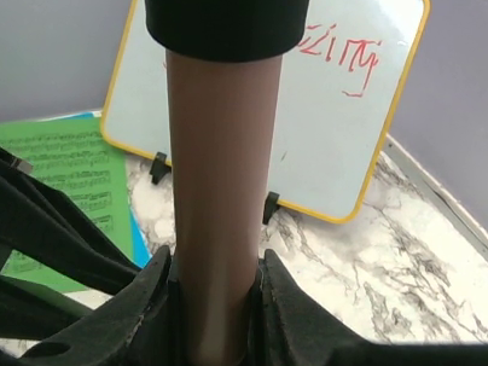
- Sweeping sideways from the photo's centre, which direction gets you to the whiteboard at (344, 71) before you hit the edge, right or left?
- Right.
- Imagine wiping the image blank with a sideways stroke beginning at the left border. Does the whiteboard at (344, 71) vanish ahead of the centre point?
- No.
